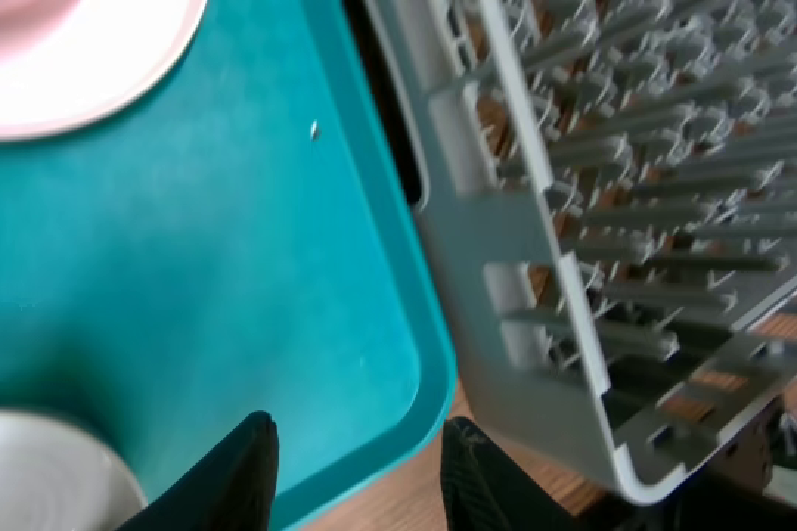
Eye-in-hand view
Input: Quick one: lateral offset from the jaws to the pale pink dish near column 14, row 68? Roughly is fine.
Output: 14 cm left
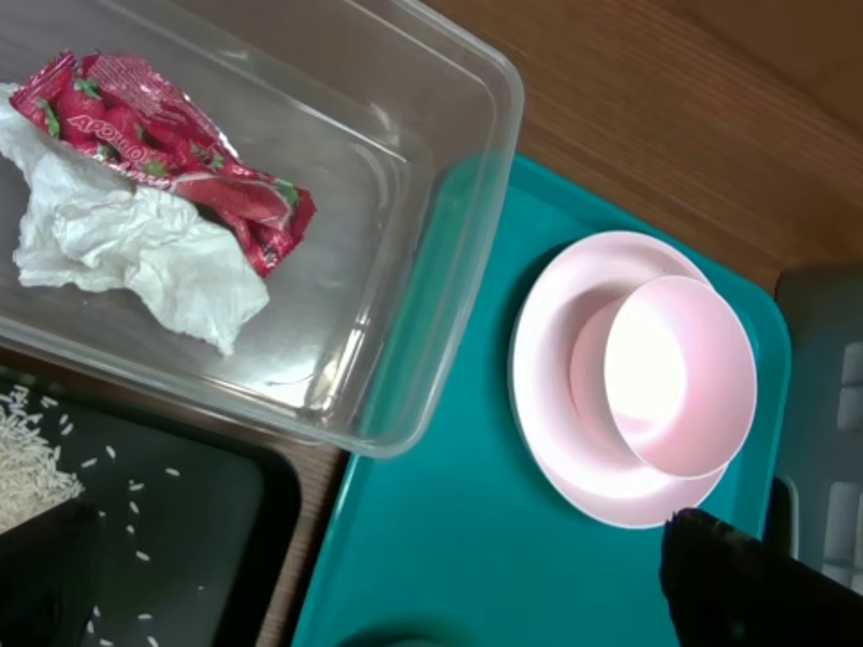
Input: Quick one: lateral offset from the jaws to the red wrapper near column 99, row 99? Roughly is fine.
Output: 12 cm left
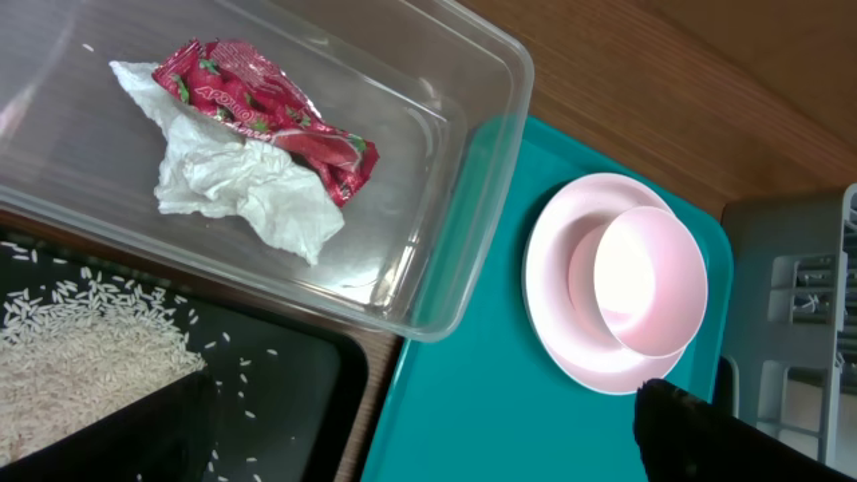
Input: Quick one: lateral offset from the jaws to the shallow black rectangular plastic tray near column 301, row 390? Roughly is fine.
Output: 9 cm left
